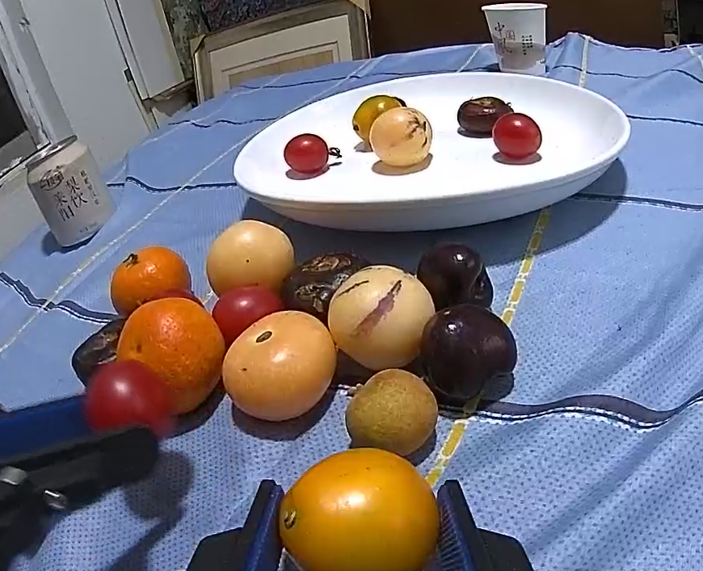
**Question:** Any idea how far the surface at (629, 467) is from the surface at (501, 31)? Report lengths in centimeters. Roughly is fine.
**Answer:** I get 50 cm.

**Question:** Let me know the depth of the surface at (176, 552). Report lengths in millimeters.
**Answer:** That's 140 mm.

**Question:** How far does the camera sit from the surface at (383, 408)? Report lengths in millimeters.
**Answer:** Roughly 147 mm.

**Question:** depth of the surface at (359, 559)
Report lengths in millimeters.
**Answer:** Close to 94 mm.

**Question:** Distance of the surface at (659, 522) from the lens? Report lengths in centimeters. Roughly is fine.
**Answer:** It's roughly 11 cm from the lens.

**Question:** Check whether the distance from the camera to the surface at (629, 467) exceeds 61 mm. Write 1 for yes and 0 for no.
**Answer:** 1

